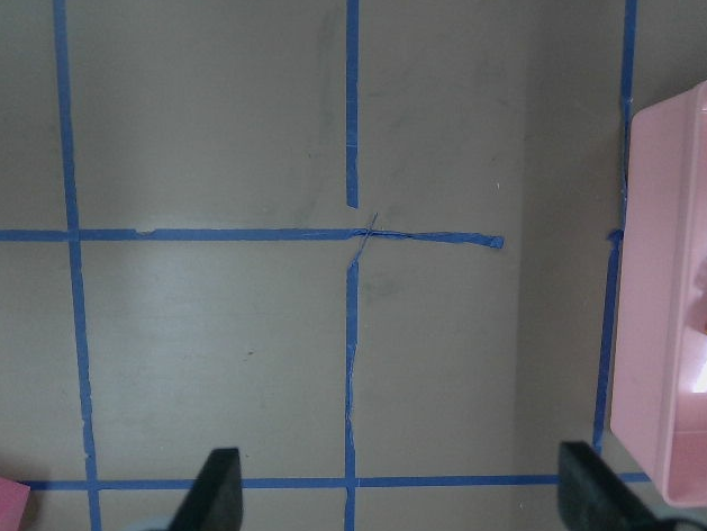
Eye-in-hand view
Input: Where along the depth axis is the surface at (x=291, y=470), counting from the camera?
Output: about 0.499 m
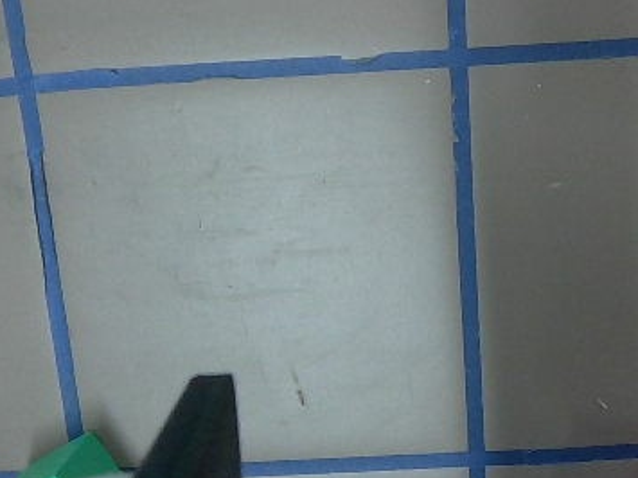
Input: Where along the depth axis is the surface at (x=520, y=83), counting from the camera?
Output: about 0.446 m
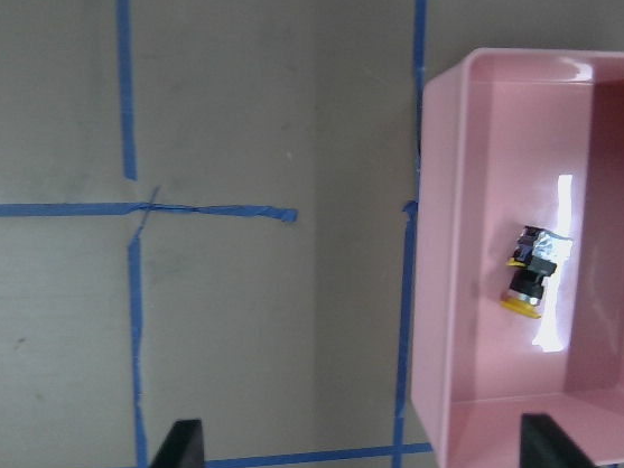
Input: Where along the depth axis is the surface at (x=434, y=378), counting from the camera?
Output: about 0.414 m
